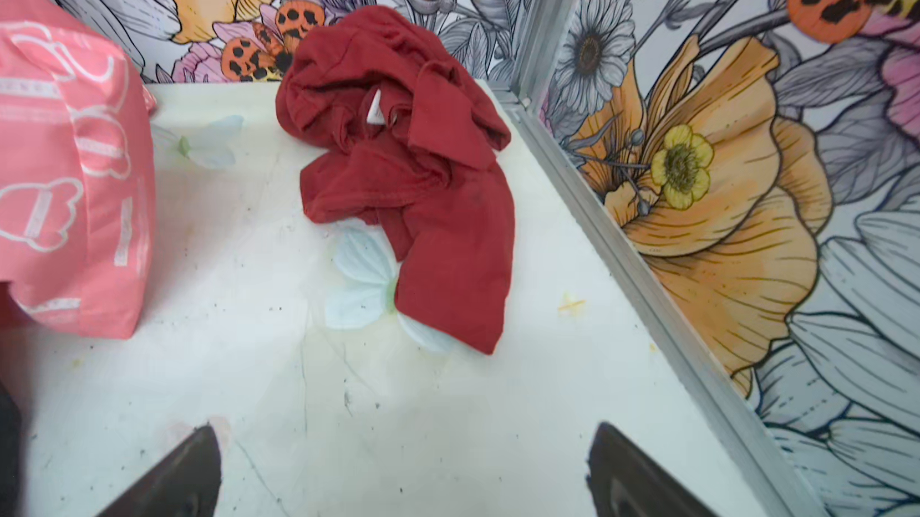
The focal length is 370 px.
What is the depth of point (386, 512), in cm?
17.7
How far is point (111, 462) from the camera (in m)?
0.181
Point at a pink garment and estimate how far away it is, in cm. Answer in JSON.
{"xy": [21, 189], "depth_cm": 15.1}
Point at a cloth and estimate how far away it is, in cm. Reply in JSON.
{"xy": [412, 175], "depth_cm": 26.3}
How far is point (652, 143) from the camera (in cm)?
34.2
